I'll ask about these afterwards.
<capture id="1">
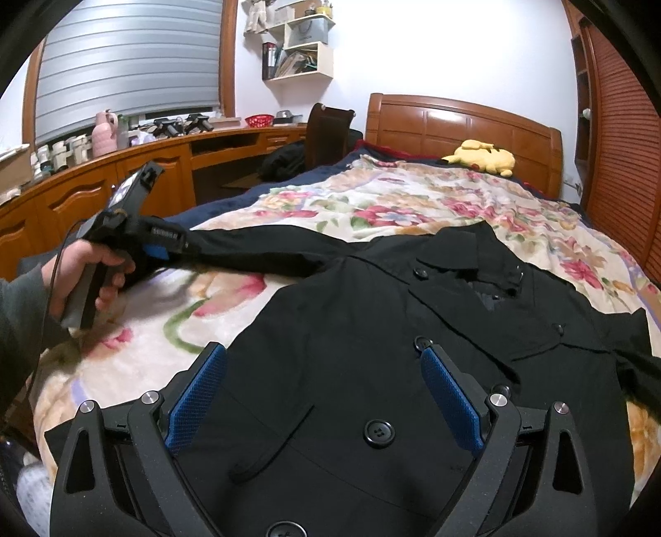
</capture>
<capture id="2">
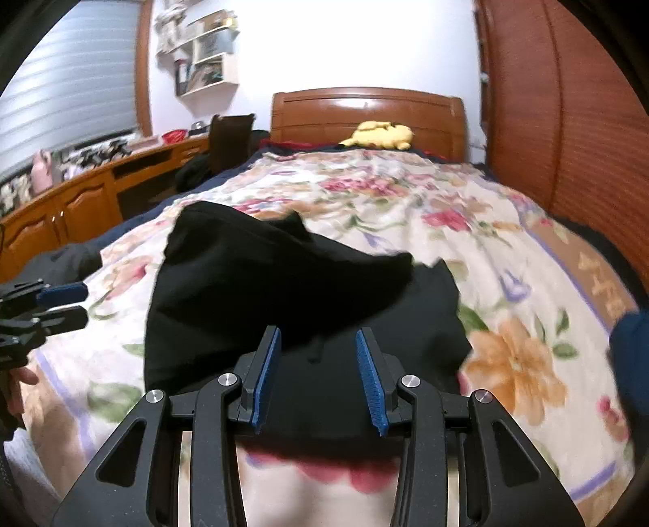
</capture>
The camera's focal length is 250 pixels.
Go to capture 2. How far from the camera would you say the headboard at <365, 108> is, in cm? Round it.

151

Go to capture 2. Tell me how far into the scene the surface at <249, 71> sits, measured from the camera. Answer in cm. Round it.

159

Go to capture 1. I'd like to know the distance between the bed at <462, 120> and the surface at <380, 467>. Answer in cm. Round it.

189

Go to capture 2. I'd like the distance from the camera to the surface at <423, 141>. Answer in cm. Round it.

149

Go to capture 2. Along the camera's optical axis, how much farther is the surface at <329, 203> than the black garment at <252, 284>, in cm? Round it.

47

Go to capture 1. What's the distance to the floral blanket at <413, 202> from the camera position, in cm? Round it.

71

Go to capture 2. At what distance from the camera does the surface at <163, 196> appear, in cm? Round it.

130

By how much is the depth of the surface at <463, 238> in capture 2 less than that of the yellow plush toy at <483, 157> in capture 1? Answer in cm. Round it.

73

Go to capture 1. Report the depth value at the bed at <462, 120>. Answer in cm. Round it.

130

